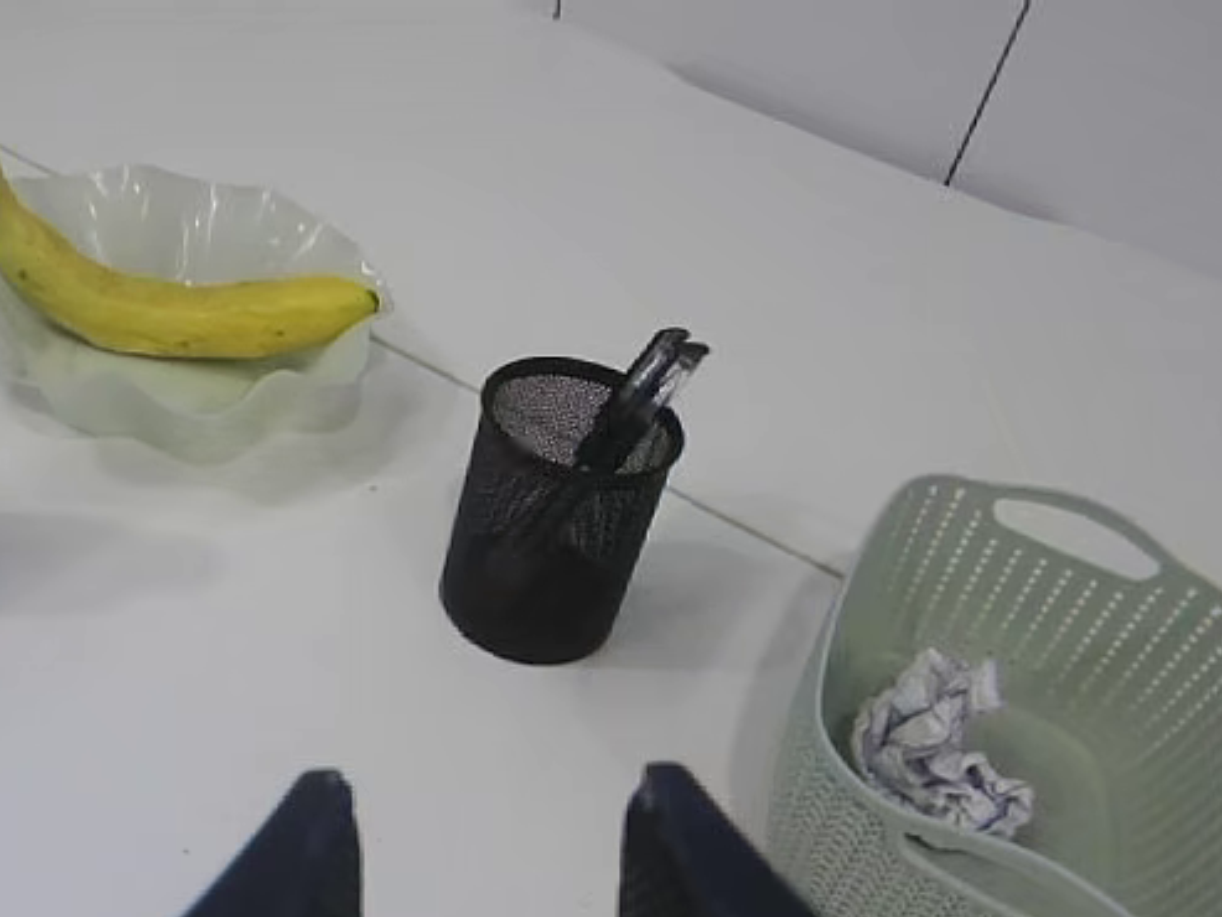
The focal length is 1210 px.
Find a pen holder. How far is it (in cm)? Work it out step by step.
Location: (551, 534)
Edge pixels: (523, 660), (597, 364)
Apparent size = √((597 − 523)² + (660 − 364)²) = 305 px
True size ≈ 12.8 cm
Distance = focal length × true size / apparent size = 1210 × 12.8 / 305 = 50.8 cm
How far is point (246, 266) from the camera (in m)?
0.674
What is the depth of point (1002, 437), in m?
0.733
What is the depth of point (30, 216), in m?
0.599
